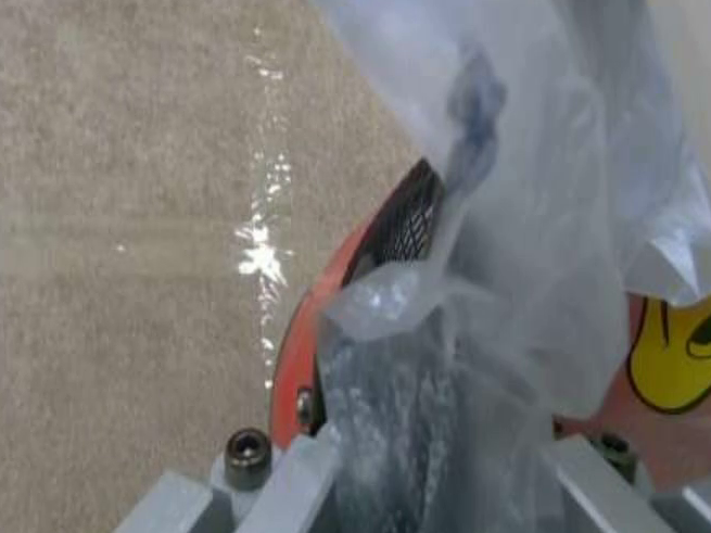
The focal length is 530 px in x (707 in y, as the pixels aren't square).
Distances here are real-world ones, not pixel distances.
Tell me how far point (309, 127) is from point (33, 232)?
26.6 centimetres

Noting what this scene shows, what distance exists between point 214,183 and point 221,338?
115mm

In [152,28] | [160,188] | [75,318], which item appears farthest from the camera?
[152,28]

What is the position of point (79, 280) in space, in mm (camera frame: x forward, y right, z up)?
(421, -222, -9)

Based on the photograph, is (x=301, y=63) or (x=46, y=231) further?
(x=301, y=63)

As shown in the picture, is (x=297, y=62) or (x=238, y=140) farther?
(x=297, y=62)

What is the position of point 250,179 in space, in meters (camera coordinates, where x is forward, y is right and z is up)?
(0.508, -0.101, 0.062)

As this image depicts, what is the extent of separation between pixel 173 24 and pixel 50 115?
14.2 cm

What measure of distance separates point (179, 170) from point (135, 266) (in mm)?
83

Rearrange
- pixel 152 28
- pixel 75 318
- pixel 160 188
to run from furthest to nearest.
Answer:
1. pixel 152 28
2. pixel 160 188
3. pixel 75 318

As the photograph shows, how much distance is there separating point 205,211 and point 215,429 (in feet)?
0.494

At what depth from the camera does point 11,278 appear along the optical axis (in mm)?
404

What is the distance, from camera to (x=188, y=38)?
0.541 meters

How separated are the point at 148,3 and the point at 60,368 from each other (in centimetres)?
29.6

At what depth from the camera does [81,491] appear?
37.0 centimetres

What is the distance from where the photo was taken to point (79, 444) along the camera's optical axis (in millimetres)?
380

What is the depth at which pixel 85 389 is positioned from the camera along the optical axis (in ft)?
1.292

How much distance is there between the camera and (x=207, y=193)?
486 mm

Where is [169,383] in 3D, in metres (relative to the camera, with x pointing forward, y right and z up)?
(0.416, -0.148, -0.070)

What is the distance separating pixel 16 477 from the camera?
0.359m

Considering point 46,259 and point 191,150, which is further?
point 191,150

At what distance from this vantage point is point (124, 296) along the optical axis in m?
0.428

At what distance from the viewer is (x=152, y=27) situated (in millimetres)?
531
